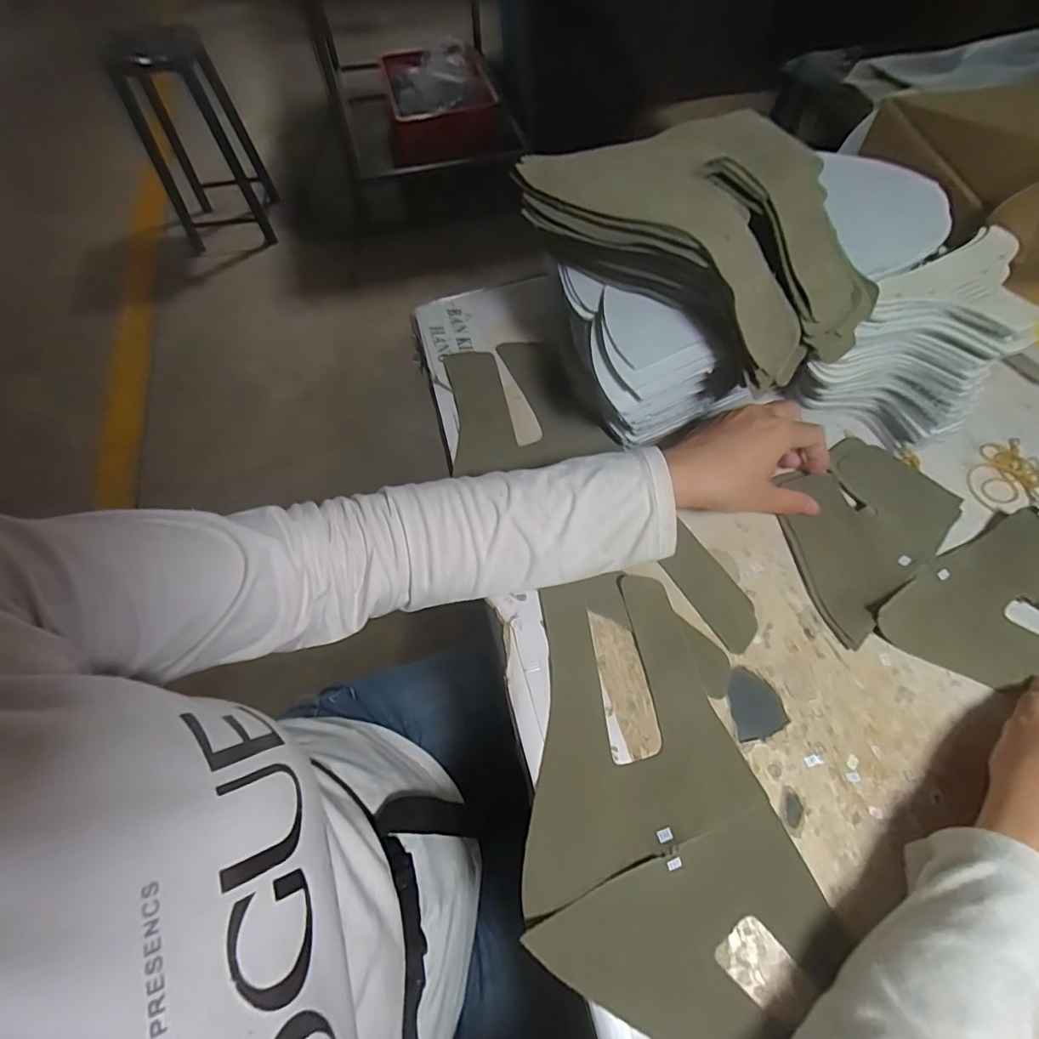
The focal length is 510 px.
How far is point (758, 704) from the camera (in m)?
0.32
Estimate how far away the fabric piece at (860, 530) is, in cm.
37.0
